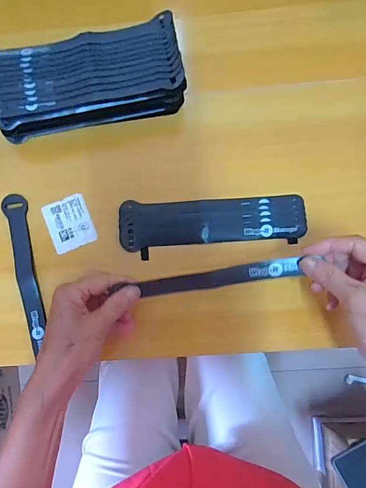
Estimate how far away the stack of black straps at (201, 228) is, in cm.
40.1
